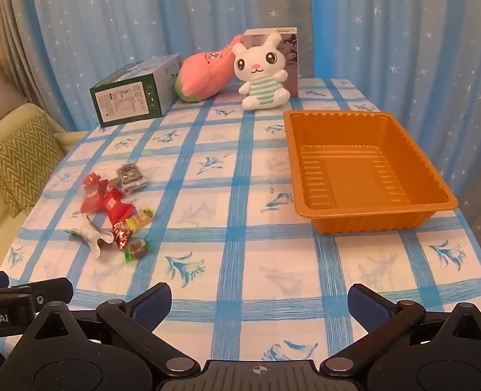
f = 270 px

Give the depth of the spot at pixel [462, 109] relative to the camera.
Depth: 71.4 centimetres.

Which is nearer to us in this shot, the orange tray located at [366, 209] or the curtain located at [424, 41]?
The orange tray.

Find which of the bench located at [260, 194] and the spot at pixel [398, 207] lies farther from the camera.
the bench located at [260, 194]

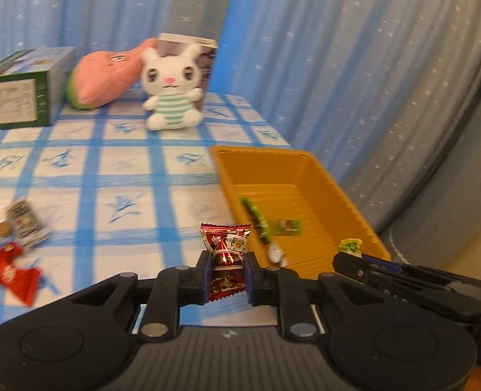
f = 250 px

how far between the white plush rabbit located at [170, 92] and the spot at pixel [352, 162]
Roughly 91.1 centimetres.

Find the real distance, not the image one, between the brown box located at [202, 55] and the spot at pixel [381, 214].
approx 121.4 centimetres

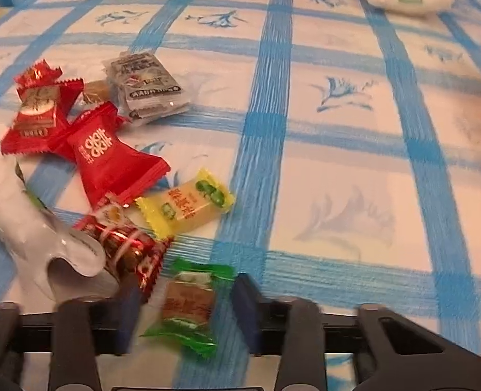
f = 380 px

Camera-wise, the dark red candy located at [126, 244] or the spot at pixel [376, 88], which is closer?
The dark red candy located at [126, 244] is closest.

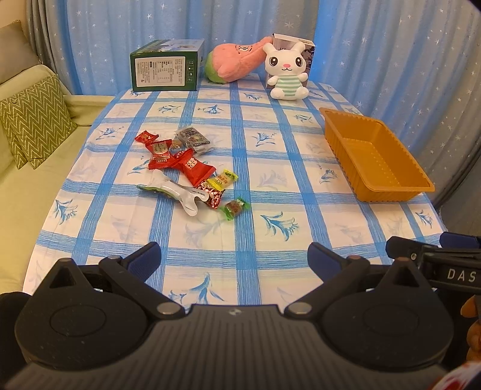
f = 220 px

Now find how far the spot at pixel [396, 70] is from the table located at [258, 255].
About 96.8 centimetres apart.

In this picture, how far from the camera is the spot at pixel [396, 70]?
It's about 67.1 centimetres away.

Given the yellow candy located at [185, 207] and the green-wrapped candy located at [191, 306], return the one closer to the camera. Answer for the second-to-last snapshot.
The nearer one is the green-wrapped candy.

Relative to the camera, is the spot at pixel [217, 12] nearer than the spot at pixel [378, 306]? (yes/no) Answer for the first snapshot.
No.

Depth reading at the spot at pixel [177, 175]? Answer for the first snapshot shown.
The spot at pixel [177, 175] sits about 48.7 centimetres away.

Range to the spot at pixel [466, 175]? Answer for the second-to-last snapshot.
The spot at pixel [466, 175] sits about 23.7 centimetres away.

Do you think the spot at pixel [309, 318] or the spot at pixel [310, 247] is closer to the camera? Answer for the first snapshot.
The spot at pixel [309, 318] is nearer the lens.

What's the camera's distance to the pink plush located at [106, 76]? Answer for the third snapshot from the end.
Depth: 46.5 centimetres.

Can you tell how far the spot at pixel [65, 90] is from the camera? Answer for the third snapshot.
The spot at pixel [65, 90] sits about 24.6 centimetres away.

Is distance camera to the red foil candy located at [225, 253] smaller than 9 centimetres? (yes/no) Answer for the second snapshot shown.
No.

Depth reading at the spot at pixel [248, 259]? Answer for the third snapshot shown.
18.9 centimetres, roughly.

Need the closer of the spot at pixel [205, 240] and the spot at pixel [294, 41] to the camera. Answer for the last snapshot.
The spot at pixel [205, 240] is closer to the camera.

